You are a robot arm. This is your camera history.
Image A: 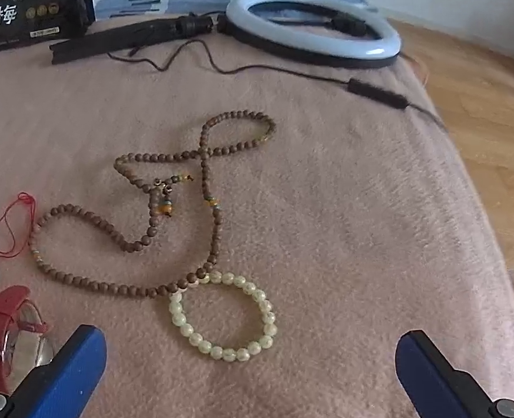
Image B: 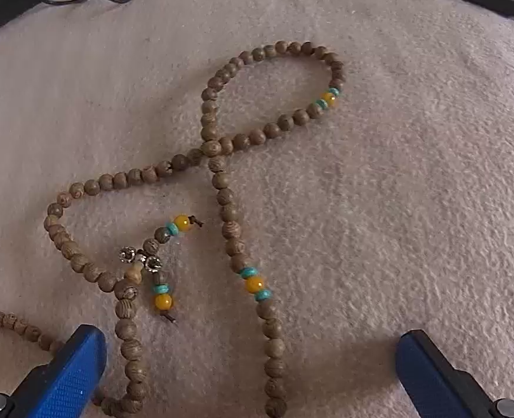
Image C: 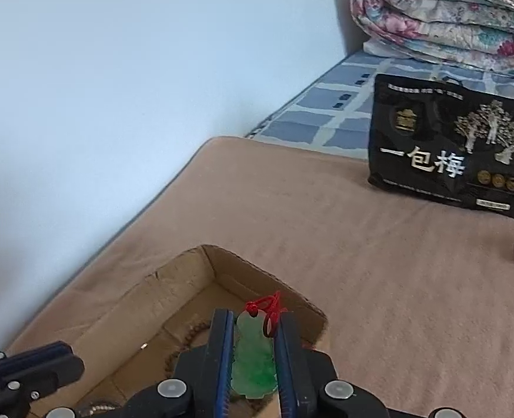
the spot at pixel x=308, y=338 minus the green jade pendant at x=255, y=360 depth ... 20.2 centimetres
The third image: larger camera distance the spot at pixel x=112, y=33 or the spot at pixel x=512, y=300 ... The spot at pixel x=112, y=33
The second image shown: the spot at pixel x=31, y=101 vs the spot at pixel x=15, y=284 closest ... The spot at pixel x=15, y=284
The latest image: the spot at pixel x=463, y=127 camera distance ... 39.0 centimetres
